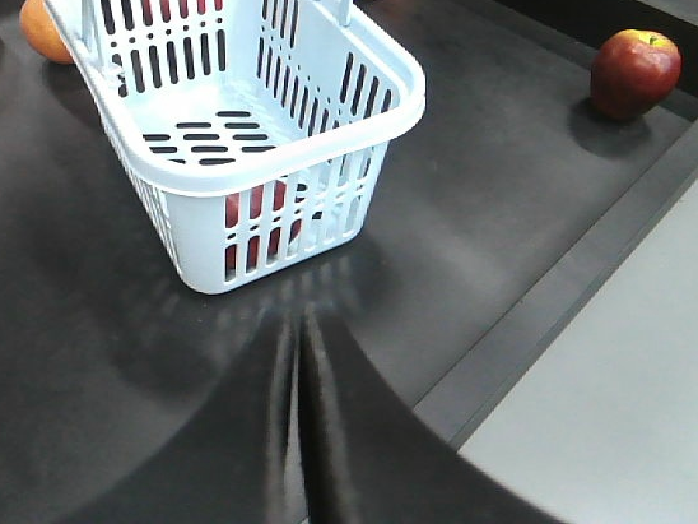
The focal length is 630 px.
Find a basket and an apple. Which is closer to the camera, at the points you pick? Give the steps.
Basket: at (254, 97), depth ≈ 61.9 cm
Apple: at (636, 65), depth ≈ 56.2 cm
Compare the depths: 56.2 < 61.9
Answer: apple
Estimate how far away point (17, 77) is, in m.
0.63
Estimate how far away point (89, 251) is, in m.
0.49
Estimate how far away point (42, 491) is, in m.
0.36
